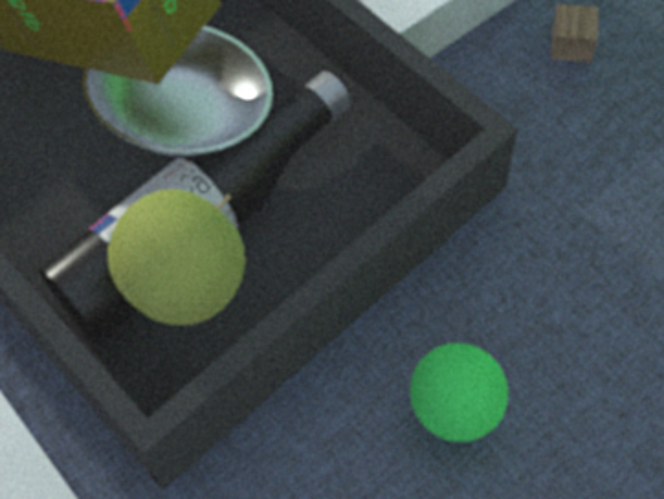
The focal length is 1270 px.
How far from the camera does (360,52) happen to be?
2.811 ft

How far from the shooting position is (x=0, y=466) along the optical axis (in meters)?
1.501

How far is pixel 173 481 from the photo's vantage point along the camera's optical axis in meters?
0.776

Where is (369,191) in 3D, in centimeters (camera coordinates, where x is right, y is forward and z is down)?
(2.5, 85.7, -3.9)

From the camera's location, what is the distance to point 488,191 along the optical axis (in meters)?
0.838

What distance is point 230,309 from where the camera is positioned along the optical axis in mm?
822

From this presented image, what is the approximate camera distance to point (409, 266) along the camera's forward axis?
0.825 m

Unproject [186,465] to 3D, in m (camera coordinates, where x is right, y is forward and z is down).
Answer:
(-0.088, 0.772, 0.129)

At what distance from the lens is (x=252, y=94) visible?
82.9 centimetres

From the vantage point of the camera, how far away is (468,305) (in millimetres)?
823

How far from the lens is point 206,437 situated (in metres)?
0.765

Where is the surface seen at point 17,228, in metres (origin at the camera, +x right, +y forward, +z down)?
(-0.214, 0.851, -0.014)
